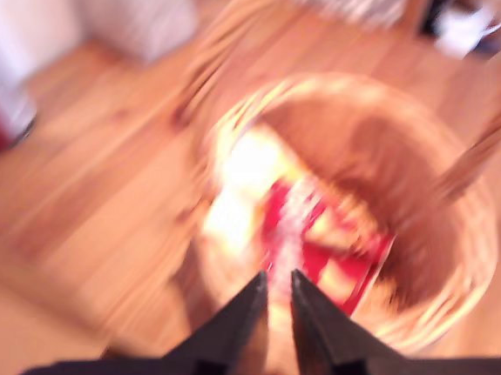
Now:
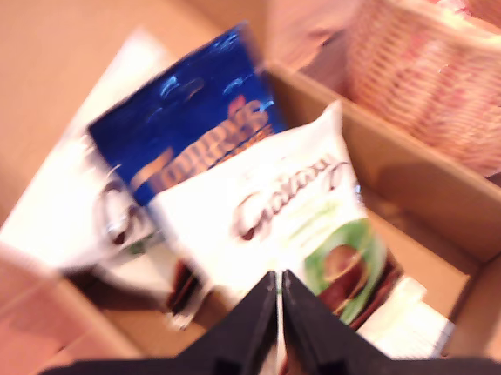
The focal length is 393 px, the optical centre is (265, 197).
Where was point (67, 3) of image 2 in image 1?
out of view
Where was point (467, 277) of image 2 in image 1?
out of view
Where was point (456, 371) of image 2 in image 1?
on the gripper
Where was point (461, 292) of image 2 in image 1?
out of view
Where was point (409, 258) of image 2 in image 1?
out of view
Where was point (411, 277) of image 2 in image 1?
out of view
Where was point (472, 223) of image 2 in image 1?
out of view
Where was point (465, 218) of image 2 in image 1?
out of view
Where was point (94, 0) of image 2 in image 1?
out of view
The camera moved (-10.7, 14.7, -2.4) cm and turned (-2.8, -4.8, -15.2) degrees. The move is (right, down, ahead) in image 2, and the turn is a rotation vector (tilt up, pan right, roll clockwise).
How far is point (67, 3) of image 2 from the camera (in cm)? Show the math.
Match in image 1: out of view, so can't triangulate
Depth by eye ≈ 27.0 cm
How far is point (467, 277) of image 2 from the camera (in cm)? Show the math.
Match in image 1: out of view, so can't triangulate
Depth by eye ≈ 27.4 cm
